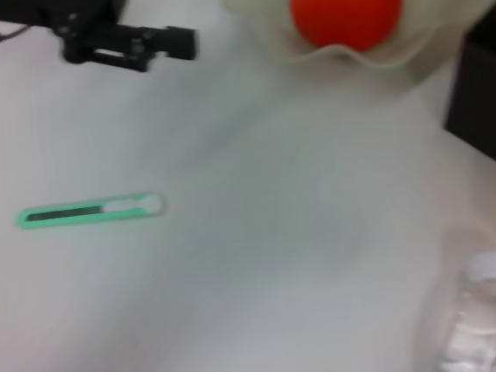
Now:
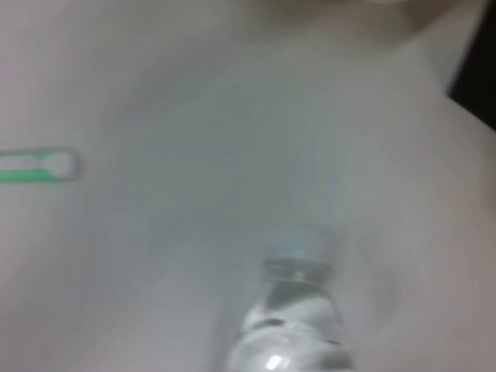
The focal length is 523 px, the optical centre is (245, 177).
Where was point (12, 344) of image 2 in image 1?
[124, 341]
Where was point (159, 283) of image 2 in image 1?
[231, 288]
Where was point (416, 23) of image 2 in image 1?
[415, 78]
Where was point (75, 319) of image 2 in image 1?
[170, 319]
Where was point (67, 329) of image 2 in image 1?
[164, 326]
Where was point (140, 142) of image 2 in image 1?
[209, 183]
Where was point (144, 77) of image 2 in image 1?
[209, 134]
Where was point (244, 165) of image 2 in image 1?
[290, 194]
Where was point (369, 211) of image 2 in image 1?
[389, 223]
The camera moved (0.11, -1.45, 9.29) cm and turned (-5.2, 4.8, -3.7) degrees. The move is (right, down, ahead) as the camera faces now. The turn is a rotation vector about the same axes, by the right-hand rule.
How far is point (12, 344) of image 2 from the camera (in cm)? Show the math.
In image 1: (124, 341)
Lens distortion: small
Corrected for the turn = (124, 341) rotated by (5.2, -4.8, 3.7) degrees = (71, 284)
Shift in y = 284 − 344 = -60 px
Pixels from centre = 284 − 177 = 107 px
Depth = (focal length × move down − pixels from centre × move ahead) ÷ shift = (523 × (-1.45) − 107 × 9.29) ÷ (-60) = (-758.35 − 994.03) ÷ (-60) = -1752.38 ÷ (-60) = 29.2 cm
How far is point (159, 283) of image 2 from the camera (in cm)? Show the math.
In image 1: (231, 288)
Lens distortion: small
Corrected for the turn = (231, 288) rotated by (5.2, -4.8, 3.7) degrees = (182, 237)
Shift in y = 237 − 283 = -46 px
Pixels from centre = 237 − 177 = 60 px
Depth = (focal length × move down − pixels from centre × move ahead) ÷ shift = (523 × (-1.45) − 60 × 9.29) ÷ (-46) = (-758.35 − 557.4) ÷ (-46) = -1315.75 ÷ (-46) = 28.6 cm
